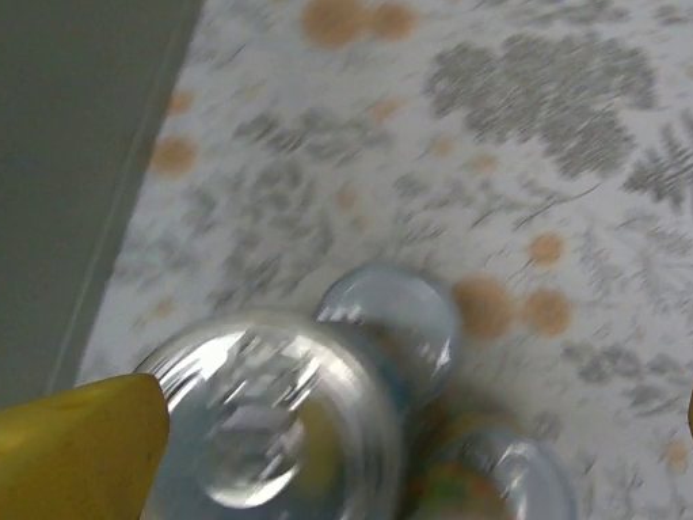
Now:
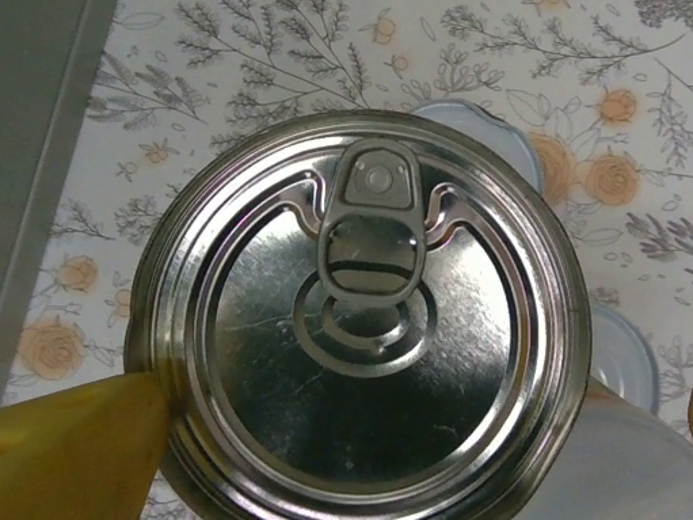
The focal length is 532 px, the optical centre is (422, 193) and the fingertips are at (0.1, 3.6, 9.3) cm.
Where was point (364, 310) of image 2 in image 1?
[243, 455]
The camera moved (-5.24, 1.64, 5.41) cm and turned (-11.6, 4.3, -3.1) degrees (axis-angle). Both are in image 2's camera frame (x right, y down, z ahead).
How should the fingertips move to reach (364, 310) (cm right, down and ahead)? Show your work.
Same point in image 1: (243, 455)
Lens distortion: small
Corrected for the turn = (243, 455) rotated by (11.6, -4.3, 3.1) degrees = (202, 327)
Disparity in x = 202 − 364 = -162 px
Pixels from centre = 202 − 422 = -220 px
Depth = (focal length × move right − pixels from centre × move ahead) / disparity = (532 × (-5.24) − (-220) × 5.41) / (-162) = (-2787.68 − (-1190.2)) / (-162) = -1597.48 / (-162) = 9.9 cm
Right of the camera = (x − centre x) × depth / focal length = (364 − 422) × 9.9 / 532 = -1.1 cm
Down from the camera = (y − centre y) × depth / focal length = (310 − 193) × 9.9 / 532 = 2.2 cm
From the fingertips = (right, down, depth) − fingertips = (-1.1, 2.2, 9.9) − (0.1, 3.6, 9.3) = (-1.2, -1.4, 0.6) cm
Between the fingers? maybe
